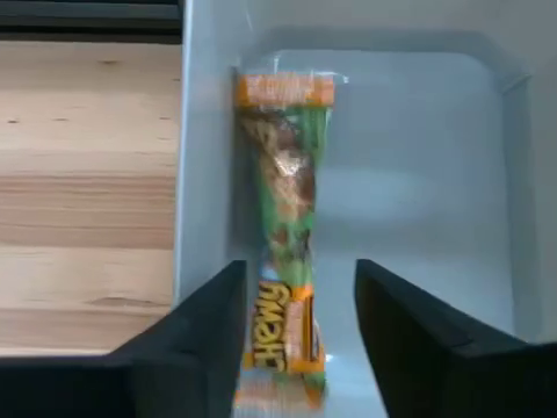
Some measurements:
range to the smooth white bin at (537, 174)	16.5 centimetres
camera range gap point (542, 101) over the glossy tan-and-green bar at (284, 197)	5.4 centimetres
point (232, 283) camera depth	8.7 centimetres
